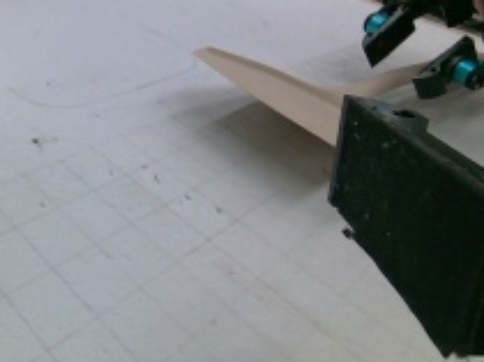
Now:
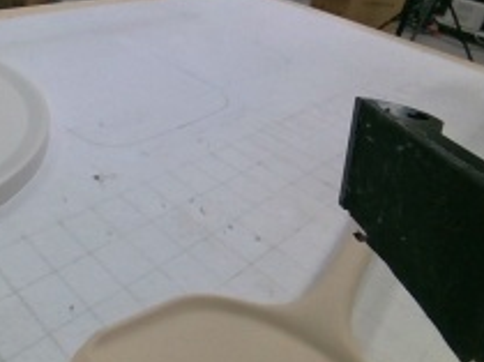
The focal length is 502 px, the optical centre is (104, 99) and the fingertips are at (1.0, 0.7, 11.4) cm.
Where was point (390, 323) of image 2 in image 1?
[369, 310]
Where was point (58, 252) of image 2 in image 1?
out of view
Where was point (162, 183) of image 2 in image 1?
[112, 148]
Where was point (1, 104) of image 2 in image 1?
out of view
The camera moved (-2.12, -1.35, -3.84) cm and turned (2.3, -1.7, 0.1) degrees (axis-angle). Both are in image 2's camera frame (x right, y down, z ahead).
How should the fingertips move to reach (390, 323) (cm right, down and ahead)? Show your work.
In image 1: (369, 310)
Lens distortion: small, but the shift is too small to rely on once the turn is undone
Estimated depth ≈ 21.3 cm
Right of the camera ≈ 12.3 cm
Down from the camera ≈ 9.6 cm
Offset = (right, down, depth) - fingertips = (12.3, 9.6, 21.3) - (1.0, 0.7, 11.4) = (11.3, 8.9, 9.9) cm
Between the fingers? no
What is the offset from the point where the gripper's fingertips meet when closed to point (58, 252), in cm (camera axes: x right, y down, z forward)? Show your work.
In image 1: out of view, so can't triangulate
Estimated depth ≈ 22.4 cm
Right of the camera = (x - centre x) · depth / focal length = (58 - 104) · 22.4 / 502 = -2.1 cm
Down from the camera = (y - centre y) · depth / focal length = (252 - 99) · 22.4 / 502 = 6.8 cm
Offset = (right, down, depth) - fingertips = (-2.1, 6.8, 22.4) - (1.0, 0.7, 11.4) = (-3.1, 6.1, 11.0) cm
Between the fingers? no
